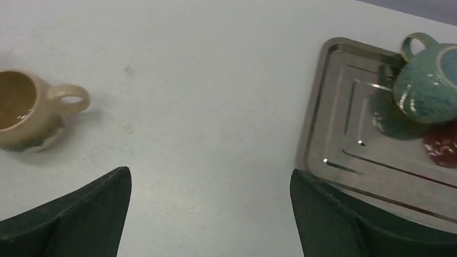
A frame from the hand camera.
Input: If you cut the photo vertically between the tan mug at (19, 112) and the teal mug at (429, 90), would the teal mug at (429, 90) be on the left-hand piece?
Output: no
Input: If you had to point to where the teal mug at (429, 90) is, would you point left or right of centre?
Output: right
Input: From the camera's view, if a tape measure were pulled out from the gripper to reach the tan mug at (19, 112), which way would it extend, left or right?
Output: left
